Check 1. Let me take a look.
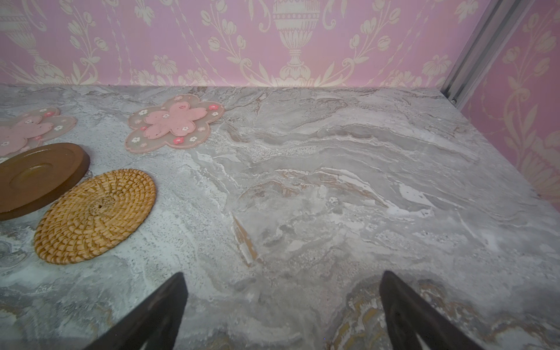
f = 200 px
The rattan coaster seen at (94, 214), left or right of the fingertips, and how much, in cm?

left 19.4 centimetres

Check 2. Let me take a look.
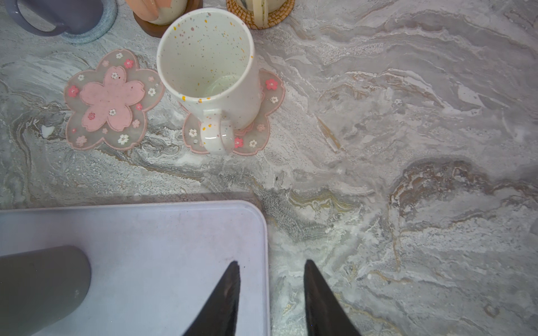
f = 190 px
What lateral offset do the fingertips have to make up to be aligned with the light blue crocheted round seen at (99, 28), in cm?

left 26.9 centimetres

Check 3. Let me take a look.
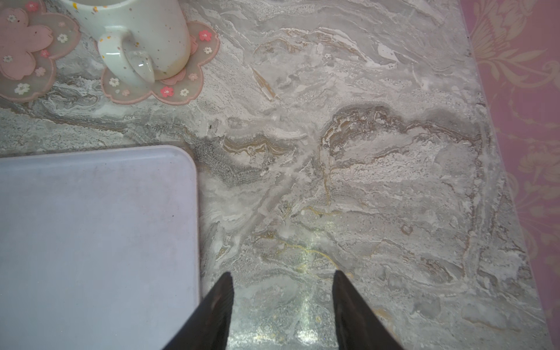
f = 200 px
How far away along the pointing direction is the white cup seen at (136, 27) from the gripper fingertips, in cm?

14.7 centimetres

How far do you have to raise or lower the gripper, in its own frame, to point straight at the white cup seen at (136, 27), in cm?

up 11.5 centimetres

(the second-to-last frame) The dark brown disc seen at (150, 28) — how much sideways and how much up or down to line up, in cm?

left 18.1 centimetres / up 13.0 centimetres

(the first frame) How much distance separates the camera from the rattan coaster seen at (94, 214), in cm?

20.6 centimetres

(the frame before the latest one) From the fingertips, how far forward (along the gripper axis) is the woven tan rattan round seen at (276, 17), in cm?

28.3 centimetres

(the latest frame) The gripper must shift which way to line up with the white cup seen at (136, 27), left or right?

left

